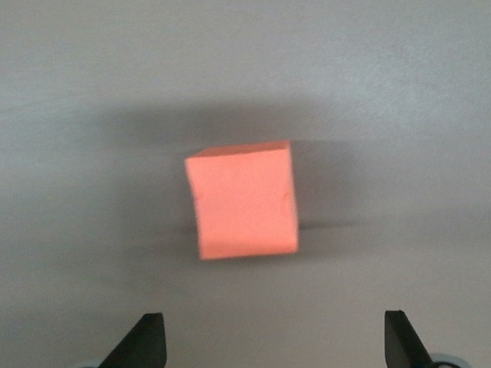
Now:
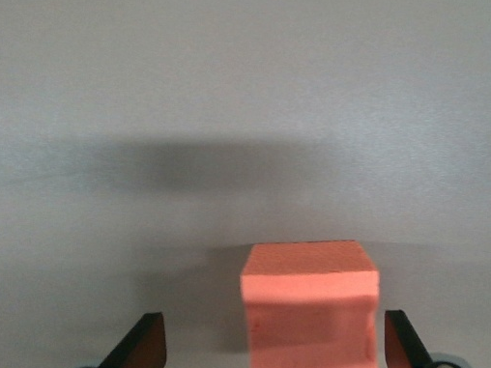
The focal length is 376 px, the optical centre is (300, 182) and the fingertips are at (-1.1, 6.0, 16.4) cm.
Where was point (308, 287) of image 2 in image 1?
[236, 163]
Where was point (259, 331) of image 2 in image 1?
[204, 201]
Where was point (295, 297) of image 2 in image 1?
[226, 173]
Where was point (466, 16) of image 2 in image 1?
out of view
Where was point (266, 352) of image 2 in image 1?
[210, 215]
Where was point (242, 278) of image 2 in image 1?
[186, 161]
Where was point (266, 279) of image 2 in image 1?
[205, 160]
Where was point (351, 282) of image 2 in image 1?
[268, 158]
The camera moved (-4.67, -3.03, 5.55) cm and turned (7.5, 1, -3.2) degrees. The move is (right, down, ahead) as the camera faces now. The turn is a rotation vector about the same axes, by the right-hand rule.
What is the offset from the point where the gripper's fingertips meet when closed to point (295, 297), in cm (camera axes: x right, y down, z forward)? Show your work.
Same point in image 1: (226, 173)
Lens distortion: small
Corrected for the turn = (226, 173) rotated by (-7.5, -1, 3.2) degrees = (218, 218)
Disparity in y = 218 - 297 = -79 px
Pixels from centre = 218 - 182 = 36 px
Depth = (focal length * move down - pixels from centre * move ahead) / disparity = (376 * (-3.03) - 36 * 5.55) / (-79) = (-1139.28 - 199.8) / (-79) = -1339.08 / (-79) = 17.0 cm
Right of the camera = (x - centre x) * depth / focal length = (295 - 300) * 17.0 / 376 = -0.2 cm
Down from the camera = (y - centre y) * depth / focal length = (297 - 182) * 17.0 / 376 = 5.2 cm
From the fingertips = (right, down, depth) - fingertips = (-0.2, 5.2, 17.0) - (-1.1, 6.0, 16.4) = (0.9, -0.8, 0.6) cm
Between the fingers? maybe
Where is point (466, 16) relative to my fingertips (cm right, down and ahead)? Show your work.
Same point in image 1: out of view, so can't triangulate
Depth by eye ≈ 21.3 cm
Right of the camera = (x - centre x) * depth / focal length = (466 - 300) * 21.3 / 376 = 9.4 cm
Down from the camera = (y - centre y) * depth / focal length = (16 - 182) * 21.3 / 376 = -9.4 cm
From the fingertips = (right, down, depth) - fingertips = (9.4, -9.4, 21.3) - (-1.1, 6.0, 16.4) = (10.5, -15.4, 4.9) cm
Between the fingers? no
